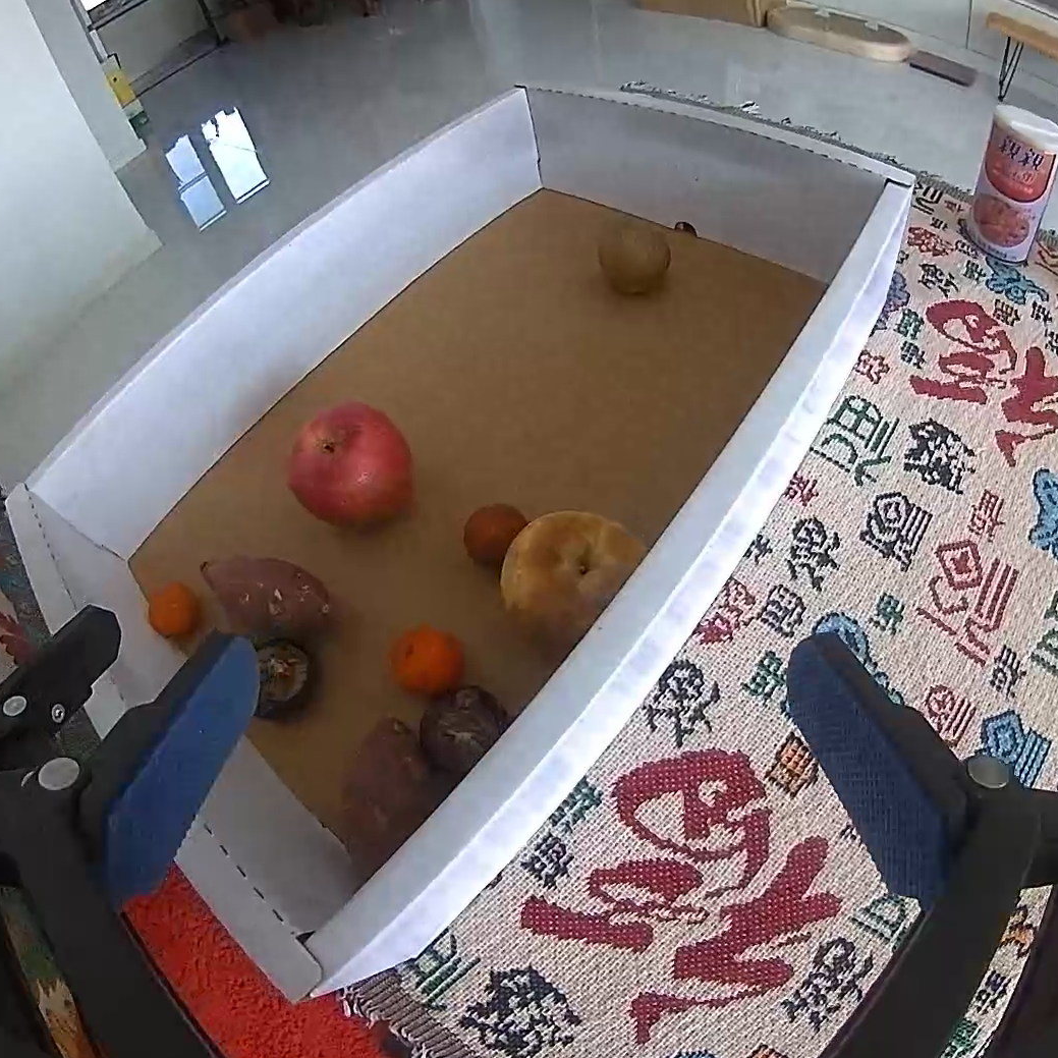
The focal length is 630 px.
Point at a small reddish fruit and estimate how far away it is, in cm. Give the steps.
Position in the image: (495, 532)
Edge pixels: (472, 560), (508, 505)
Span in pixels = √((508 - 472)² + (560 - 505)²) = 66 px
True span ≈ 3.1 cm
Depth = focal length · true span / span in pixels = 630 · 3.1 / 66 = 29.6 cm
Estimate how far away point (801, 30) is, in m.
1.89
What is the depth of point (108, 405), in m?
0.29
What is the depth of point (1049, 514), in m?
0.26
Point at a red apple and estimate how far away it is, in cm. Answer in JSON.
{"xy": [348, 462], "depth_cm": 28.2}
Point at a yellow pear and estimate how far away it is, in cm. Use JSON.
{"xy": [572, 570], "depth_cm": 23.5}
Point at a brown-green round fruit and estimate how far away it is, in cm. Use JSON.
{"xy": [632, 259], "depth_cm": 37.1}
